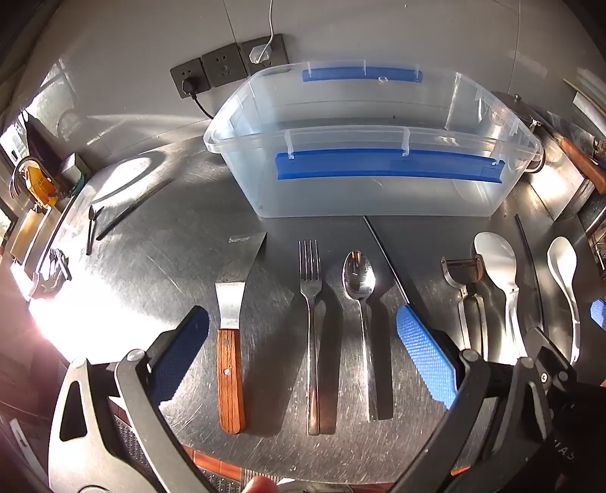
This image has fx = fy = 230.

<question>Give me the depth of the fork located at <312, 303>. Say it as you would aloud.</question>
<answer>twenty-five centimetres</answer>
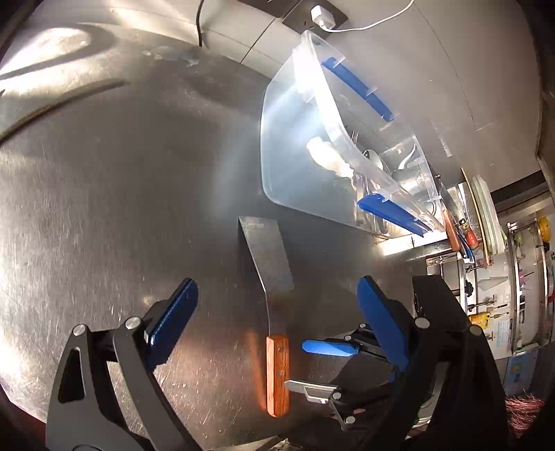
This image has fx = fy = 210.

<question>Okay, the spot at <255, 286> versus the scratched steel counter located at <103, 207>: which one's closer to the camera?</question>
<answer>the scratched steel counter located at <103, 207></answer>
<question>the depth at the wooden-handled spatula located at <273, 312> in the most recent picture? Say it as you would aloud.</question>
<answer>twenty-two centimetres</answer>
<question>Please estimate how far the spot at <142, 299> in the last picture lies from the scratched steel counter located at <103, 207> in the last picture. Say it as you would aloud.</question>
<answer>nine centimetres</answer>
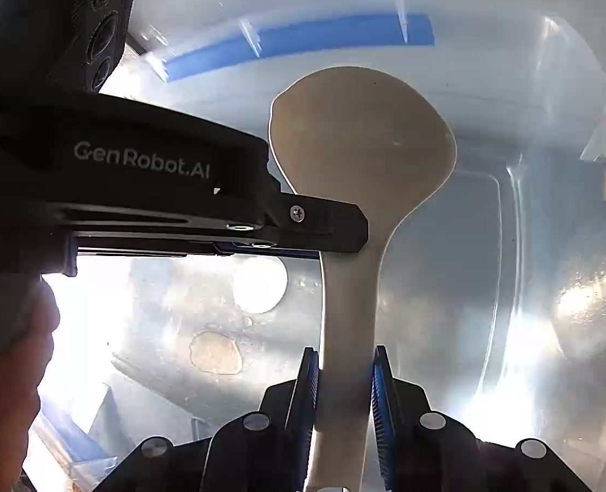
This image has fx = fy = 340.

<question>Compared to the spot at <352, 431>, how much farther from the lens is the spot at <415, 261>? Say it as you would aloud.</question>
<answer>thirteen centimetres</answer>
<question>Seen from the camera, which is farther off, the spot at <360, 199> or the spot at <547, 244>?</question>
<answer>the spot at <547, 244></answer>
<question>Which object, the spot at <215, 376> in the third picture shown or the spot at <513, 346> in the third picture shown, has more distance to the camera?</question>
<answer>the spot at <215, 376> in the third picture shown</answer>
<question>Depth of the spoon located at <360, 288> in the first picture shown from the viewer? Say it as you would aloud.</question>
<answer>twenty-four centimetres</answer>
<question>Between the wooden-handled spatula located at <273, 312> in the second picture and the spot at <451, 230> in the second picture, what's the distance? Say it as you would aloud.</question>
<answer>fifty-nine centimetres</answer>
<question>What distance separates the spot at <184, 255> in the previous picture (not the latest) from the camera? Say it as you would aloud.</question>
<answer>nineteen centimetres</answer>
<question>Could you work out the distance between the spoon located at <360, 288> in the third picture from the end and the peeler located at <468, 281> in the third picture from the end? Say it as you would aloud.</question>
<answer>fourteen centimetres</answer>
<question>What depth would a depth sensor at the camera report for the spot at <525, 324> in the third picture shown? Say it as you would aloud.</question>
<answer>nineteen centimetres</answer>
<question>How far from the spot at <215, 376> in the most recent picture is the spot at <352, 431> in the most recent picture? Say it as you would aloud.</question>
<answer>twenty centimetres</answer>
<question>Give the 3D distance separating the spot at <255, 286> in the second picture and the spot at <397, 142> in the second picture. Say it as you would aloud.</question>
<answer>fifty-seven centimetres</answer>
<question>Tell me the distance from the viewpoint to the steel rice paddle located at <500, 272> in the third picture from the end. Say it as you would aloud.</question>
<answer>twenty-one centimetres</answer>
